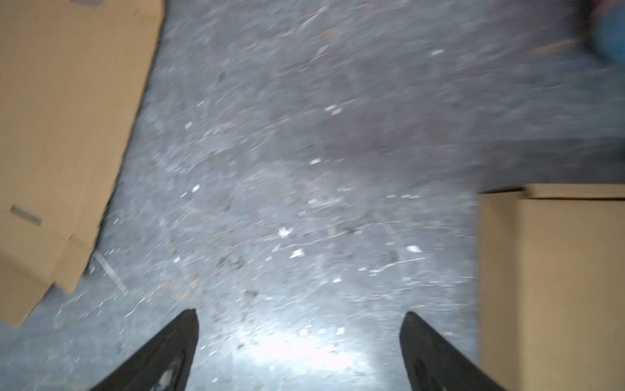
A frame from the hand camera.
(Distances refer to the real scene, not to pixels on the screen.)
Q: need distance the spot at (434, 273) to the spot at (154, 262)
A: roughly 11.6 inches
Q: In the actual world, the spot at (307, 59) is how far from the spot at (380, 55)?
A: roughly 2.9 inches
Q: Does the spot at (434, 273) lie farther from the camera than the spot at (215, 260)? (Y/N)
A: N
